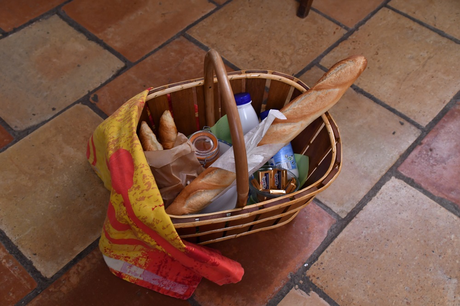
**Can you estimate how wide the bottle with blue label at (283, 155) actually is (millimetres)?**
60 millimetres

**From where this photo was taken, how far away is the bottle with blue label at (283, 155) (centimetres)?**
111.9 centimetres

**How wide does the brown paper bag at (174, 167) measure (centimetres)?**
15.2 centimetres

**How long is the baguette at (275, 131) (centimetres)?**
51.2 centimetres

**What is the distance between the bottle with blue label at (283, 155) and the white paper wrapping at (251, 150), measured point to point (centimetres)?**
11.1 centimetres

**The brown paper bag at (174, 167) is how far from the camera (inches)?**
41.2 inches

